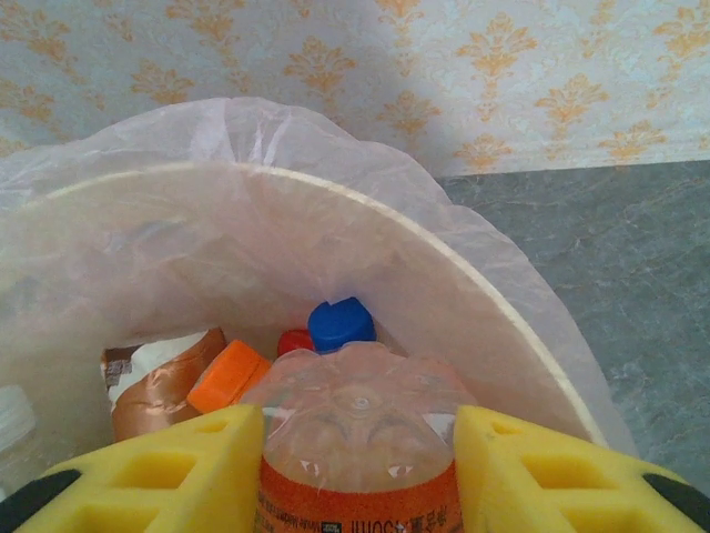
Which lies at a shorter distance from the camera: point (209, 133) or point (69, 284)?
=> Point (209, 133)
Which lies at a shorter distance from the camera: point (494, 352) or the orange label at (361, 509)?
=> The orange label at (361, 509)
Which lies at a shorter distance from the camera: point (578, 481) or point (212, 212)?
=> Point (578, 481)
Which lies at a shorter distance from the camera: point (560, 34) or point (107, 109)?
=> Point (560, 34)
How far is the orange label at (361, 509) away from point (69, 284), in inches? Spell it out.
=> Six inches
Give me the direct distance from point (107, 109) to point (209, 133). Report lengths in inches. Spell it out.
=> Fourteen inches
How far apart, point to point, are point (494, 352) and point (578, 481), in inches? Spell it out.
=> Two inches
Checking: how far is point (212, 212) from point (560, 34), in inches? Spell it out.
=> Twelve inches
